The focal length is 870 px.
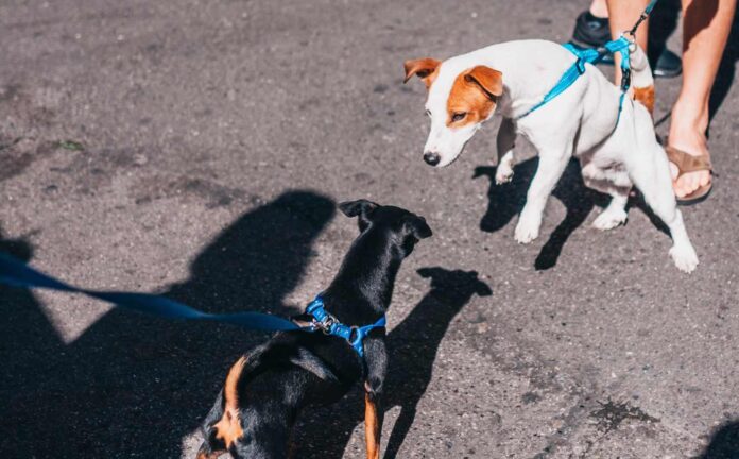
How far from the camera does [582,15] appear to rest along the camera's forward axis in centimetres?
634

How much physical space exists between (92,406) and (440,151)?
1857 mm

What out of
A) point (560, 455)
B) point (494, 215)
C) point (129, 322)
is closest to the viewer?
point (560, 455)

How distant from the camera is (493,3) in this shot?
6980 millimetres

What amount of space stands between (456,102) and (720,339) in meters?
1.71

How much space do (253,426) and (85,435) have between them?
1.02 m

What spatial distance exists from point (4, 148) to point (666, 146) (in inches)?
163

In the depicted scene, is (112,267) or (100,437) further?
(112,267)

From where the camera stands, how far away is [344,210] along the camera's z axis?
3.67m

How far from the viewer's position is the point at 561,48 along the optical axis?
155 inches

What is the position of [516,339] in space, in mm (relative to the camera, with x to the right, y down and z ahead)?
(704, 526, 4164)

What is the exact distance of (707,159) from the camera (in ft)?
16.5

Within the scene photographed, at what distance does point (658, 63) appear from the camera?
20.2 ft

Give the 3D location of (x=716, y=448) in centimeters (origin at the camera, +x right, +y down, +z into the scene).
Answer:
(140, 88, 351)

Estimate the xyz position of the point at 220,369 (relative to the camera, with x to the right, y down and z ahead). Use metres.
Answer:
(-0.68, 0.64, 3.96)

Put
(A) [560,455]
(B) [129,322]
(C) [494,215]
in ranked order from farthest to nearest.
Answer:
(C) [494,215]
(B) [129,322]
(A) [560,455]

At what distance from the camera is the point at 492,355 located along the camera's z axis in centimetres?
407

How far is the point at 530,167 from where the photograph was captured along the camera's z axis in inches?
208

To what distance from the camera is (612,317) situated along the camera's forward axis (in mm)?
4262

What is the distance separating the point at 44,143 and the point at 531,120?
3.32 m

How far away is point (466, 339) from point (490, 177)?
1387mm

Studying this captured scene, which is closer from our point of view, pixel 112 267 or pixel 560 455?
pixel 560 455

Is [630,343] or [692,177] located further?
[692,177]
